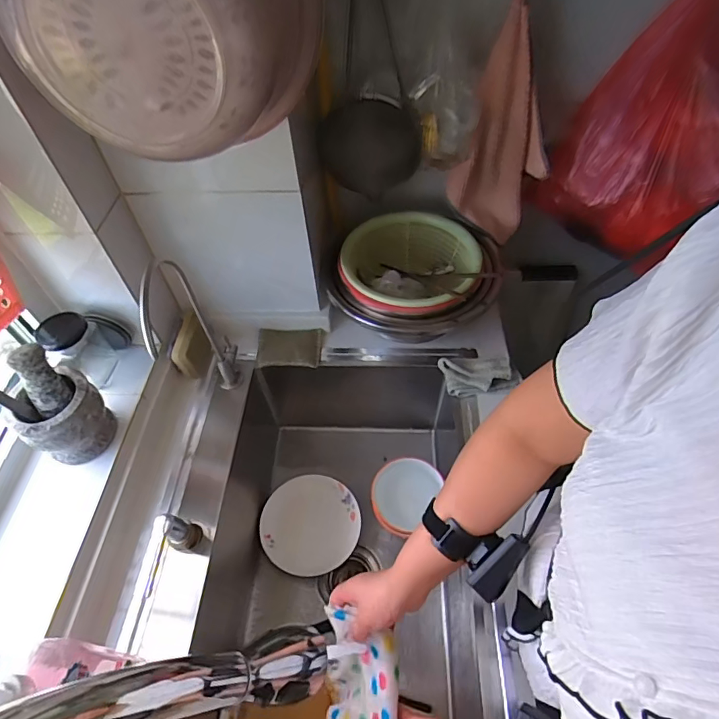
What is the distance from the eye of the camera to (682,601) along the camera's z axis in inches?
8.88

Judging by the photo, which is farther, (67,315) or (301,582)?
(301,582)

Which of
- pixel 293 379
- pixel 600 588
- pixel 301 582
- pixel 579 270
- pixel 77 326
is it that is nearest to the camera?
pixel 600 588

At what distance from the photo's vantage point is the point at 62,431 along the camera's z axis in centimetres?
58.9

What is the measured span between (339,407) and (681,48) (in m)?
0.821

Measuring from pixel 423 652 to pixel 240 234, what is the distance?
0.718 meters

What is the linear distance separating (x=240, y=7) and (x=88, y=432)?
20.58 inches

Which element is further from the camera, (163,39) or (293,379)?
(293,379)

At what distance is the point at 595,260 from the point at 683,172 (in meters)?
0.348

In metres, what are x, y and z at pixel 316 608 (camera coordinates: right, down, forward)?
(-0.073, 0.423, 0.783)

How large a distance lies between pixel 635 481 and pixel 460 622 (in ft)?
1.702

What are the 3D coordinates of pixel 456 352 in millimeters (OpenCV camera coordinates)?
(174, -13, 832)

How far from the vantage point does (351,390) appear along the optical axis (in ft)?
3.265

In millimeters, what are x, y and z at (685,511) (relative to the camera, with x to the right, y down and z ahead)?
(163, 76, 231)

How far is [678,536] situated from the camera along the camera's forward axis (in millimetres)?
231

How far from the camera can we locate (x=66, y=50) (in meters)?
0.404

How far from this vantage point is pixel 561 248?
104.9 centimetres

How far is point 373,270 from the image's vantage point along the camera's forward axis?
90.7cm

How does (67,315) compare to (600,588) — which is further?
(67,315)

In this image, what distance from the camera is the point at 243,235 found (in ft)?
2.396

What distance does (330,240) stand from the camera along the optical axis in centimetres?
90.9

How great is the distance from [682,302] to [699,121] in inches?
25.75

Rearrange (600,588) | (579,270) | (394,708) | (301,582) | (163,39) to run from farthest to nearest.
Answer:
(579,270)
(301,582)
(394,708)
(163,39)
(600,588)
